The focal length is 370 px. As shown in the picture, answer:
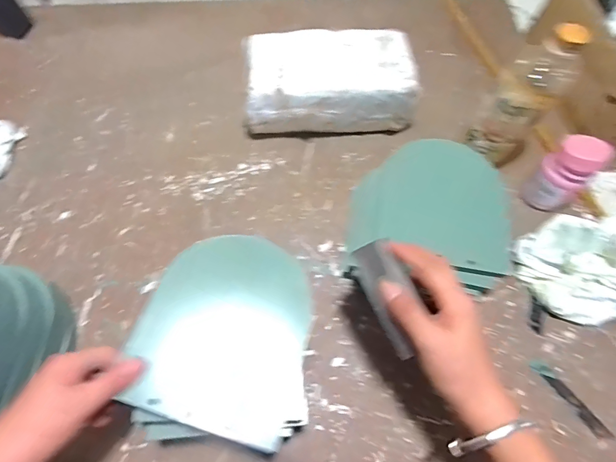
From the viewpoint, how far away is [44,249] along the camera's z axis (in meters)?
0.489

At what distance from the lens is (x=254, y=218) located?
0.522 meters

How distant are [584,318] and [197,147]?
1.841 ft

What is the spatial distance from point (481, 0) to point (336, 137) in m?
0.464

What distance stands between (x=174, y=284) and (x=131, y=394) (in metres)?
0.096

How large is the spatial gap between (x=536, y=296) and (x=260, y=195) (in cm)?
38.4

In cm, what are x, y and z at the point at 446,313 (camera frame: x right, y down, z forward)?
(10.9, 6.6, 30.0)

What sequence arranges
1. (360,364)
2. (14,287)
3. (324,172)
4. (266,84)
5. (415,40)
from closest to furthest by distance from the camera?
(14,287)
(360,364)
(266,84)
(324,172)
(415,40)

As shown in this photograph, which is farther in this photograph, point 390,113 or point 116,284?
point 390,113

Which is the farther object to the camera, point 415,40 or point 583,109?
point 415,40

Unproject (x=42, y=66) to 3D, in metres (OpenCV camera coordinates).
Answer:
(-0.480, -0.296, 0.651)

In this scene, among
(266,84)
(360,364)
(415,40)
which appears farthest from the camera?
(415,40)

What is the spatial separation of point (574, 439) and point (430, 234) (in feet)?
0.877

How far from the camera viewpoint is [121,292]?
1.546ft

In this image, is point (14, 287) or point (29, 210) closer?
point (14, 287)

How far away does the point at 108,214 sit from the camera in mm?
516

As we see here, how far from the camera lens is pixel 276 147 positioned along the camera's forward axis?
57.1 cm

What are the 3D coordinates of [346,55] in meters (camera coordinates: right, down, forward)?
(0.053, -0.243, 0.520)

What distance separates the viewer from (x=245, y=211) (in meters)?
0.527

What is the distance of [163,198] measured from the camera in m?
0.531

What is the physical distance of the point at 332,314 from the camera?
0.463 metres

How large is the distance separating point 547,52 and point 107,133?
0.602 m

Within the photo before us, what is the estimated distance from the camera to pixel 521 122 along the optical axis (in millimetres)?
480
